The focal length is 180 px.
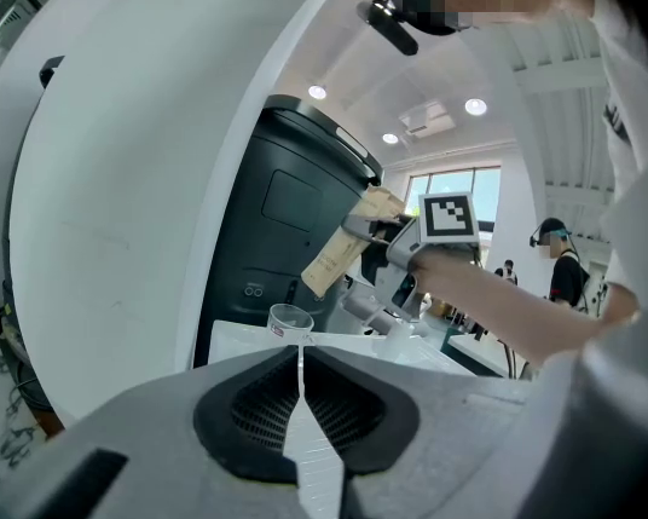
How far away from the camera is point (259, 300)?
0.466 metres

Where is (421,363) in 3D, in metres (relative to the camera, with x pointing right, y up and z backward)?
(0.320, -0.331, -0.520)

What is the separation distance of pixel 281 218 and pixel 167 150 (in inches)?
14.03

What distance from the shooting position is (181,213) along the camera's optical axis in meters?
0.109

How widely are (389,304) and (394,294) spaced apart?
0.014 meters

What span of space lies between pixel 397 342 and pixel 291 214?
0.445 meters

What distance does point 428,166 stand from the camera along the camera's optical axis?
211.27 inches

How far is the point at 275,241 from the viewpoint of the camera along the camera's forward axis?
0.454 meters

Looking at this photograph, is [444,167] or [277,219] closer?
[277,219]

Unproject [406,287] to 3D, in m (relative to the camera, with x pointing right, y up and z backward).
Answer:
(0.103, -0.034, -0.221)

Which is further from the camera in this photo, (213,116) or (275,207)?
(275,207)

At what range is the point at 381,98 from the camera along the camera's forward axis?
4.017 m

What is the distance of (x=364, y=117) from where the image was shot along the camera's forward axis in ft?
16.115

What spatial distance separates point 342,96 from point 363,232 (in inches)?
243.63

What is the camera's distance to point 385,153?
5.783 metres

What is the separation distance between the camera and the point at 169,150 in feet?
0.306

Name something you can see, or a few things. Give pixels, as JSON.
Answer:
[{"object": "cup", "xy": [290, 321]}]

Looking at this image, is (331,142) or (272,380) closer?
(272,380)
